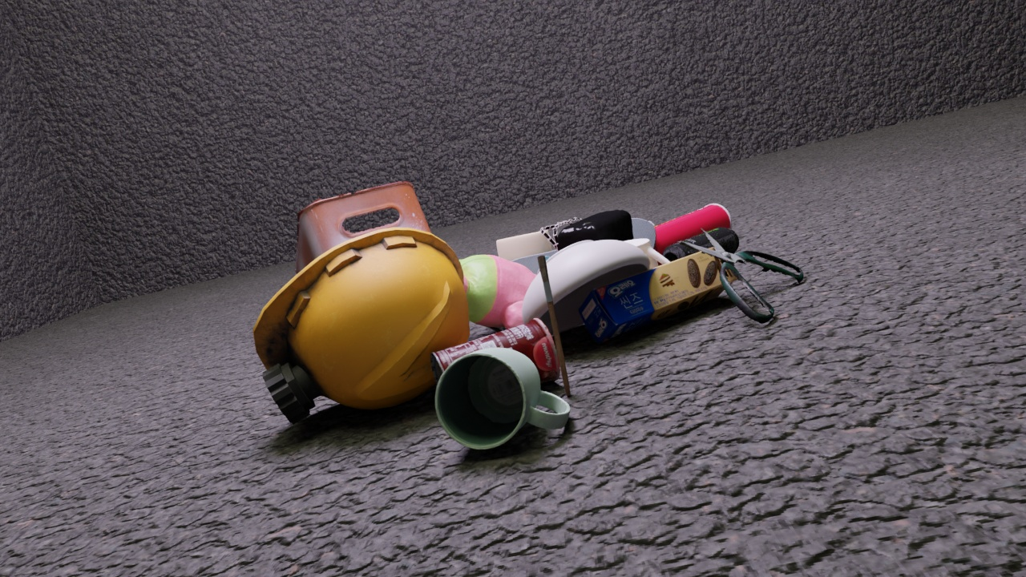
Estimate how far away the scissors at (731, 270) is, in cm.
90.3
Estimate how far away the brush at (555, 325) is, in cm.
73.5
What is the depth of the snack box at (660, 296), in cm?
92.3
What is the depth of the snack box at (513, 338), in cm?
77.6
